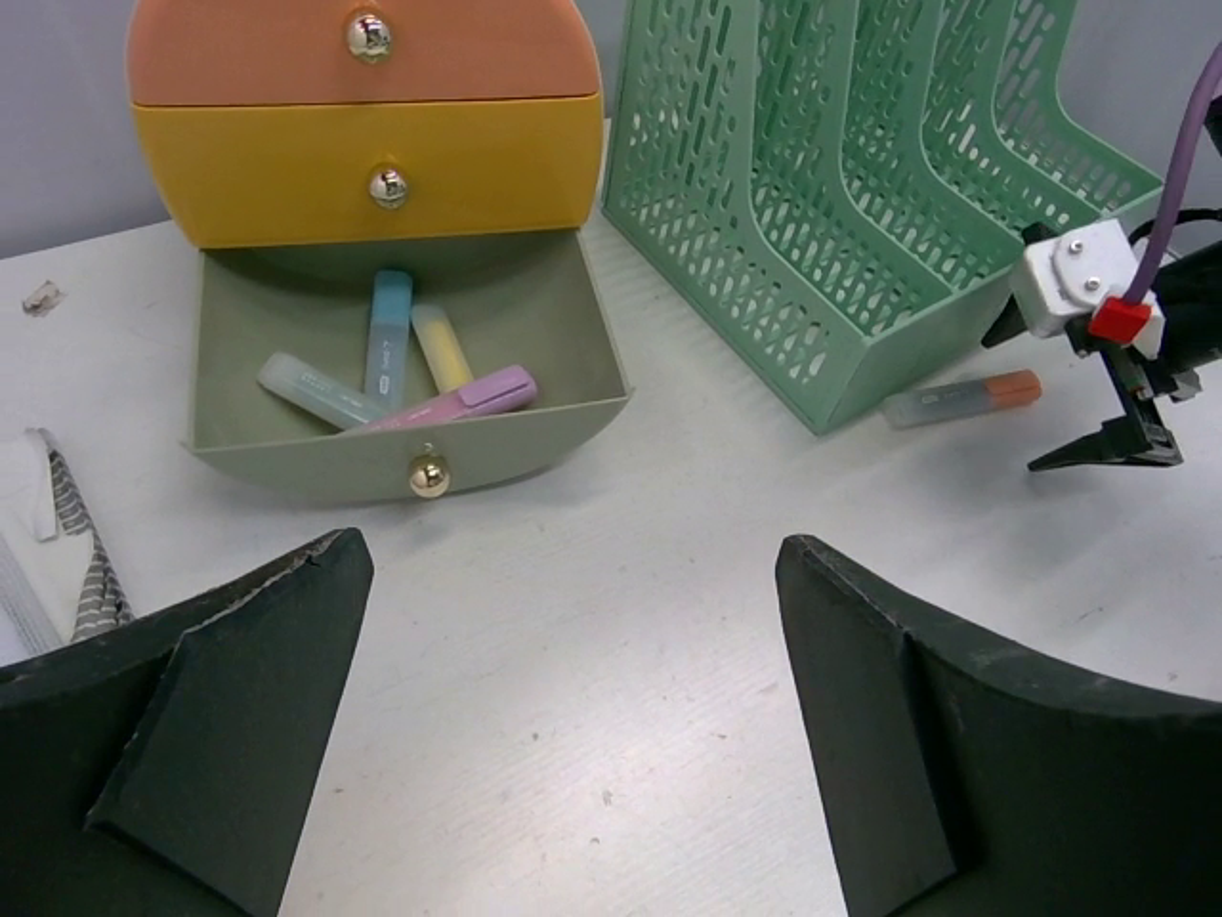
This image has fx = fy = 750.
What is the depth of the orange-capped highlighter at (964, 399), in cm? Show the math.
Real size ≈ 11.3 cm
Opposite edges: (885, 414), (1039, 385)
Size in pixels = √((1039 - 885)² + (414 - 385)²) = 157 px
Depth = focal length × real size / size in pixels = 750 × 11.3 / 157 = 54.0 cm
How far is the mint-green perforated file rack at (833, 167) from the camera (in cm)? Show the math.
Real size ≈ 35.0 cm
Opposite edges: (608, 215), (1100, 215)
Size in pixels = 1100 - 608 = 492 px
Depth = focal length × real size / size in pixels = 750 × 35.0 / 492 = 53.4 cm
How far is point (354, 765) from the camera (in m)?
0.35
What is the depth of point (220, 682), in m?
0.09
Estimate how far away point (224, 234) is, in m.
0.39
